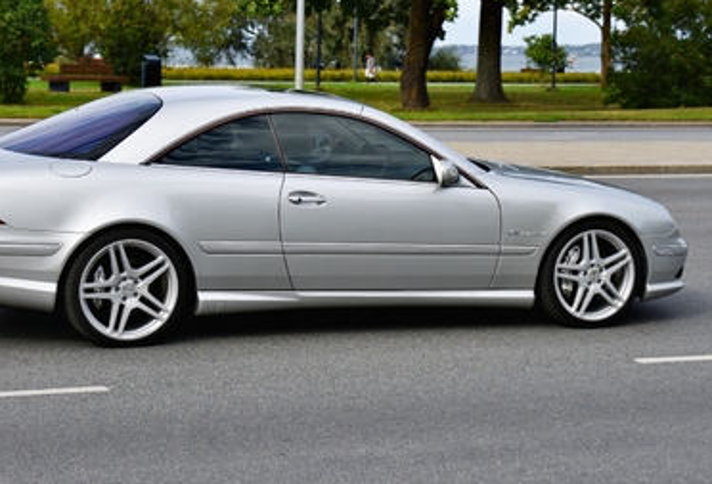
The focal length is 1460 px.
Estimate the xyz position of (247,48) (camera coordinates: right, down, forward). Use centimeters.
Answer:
(-544, -972, 7326)

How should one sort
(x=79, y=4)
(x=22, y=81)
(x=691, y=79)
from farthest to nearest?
(x=79, y=4) > (x=691, y=79) > (x=22, y=81)

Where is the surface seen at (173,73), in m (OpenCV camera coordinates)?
(-7.75, -7.15, 61.92)

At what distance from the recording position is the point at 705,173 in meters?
20.5

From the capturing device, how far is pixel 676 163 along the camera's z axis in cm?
2071

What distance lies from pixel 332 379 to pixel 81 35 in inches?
1809

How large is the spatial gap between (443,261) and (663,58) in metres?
34.9

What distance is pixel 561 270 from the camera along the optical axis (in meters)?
9.12

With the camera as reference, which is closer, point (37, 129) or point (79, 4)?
point (37, 129)

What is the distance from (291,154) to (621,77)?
35.1 meters

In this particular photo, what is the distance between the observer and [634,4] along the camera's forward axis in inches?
1987

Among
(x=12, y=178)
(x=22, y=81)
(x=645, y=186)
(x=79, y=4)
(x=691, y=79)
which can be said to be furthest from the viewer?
(x=79, y=4)

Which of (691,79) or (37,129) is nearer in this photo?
(37,129)

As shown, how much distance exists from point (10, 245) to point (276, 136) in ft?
5.49

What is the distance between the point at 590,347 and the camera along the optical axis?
876 cm

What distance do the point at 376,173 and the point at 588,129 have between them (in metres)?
23.7

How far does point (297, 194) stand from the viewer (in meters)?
8.49

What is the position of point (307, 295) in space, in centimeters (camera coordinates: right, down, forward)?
(-29, 31, 860)

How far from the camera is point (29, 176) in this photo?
8.14 m

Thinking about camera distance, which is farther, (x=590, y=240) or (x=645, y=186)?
(x=645, y=186)

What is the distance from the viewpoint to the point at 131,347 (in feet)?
27.4

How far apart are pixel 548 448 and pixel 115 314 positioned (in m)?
2.86

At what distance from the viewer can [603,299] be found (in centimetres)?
927
